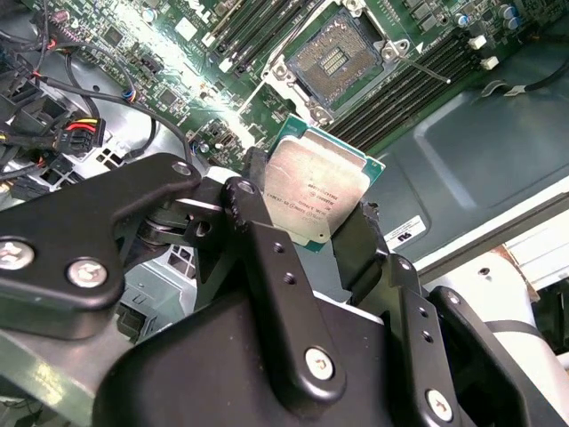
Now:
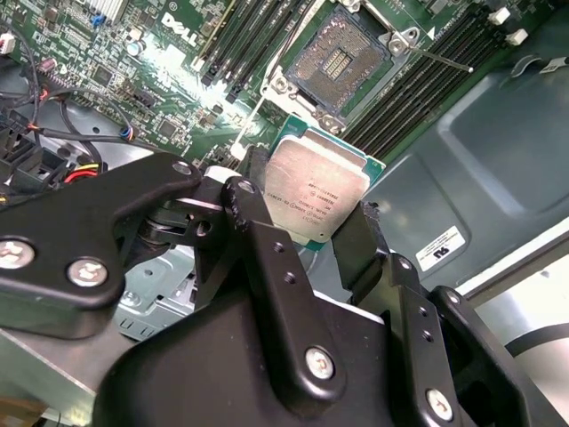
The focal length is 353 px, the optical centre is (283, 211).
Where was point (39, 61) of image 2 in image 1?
[52, 12]
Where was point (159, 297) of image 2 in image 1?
hidden
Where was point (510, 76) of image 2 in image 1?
[480, 95]
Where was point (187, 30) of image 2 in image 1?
[202, 7]
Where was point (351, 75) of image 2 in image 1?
[345, 73]
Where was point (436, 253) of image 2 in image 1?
[399, 237]
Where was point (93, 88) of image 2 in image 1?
[102, 46]
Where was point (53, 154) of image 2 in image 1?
[55, 102]
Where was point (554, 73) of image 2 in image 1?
[515, 97]
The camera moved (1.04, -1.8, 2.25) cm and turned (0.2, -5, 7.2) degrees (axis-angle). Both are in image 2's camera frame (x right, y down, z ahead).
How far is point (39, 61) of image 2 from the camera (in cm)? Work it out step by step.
Same point in image 1: (52, 12)
Lens distortion: small
Without the rotation = (52, 12) rotated by (-0.2, 5, -7.2) degrees = (73, 51)
Shift in x = 73 - 39 = 34 px
Pixels from centre = 73 - 283 = -210 px
Depth = (focal length × move right - pixels from centre × move ahead) / shift = (353 × 1.04 - (-210) × 2.25) / 34 = (367.12 - (-472.5)) / 34 = 839.62 / 34 = 24.7 cm
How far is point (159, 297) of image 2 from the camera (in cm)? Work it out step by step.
Same point in image 1: hidden, so can't triangulate
Estimated depth ≈ 28.6 cm
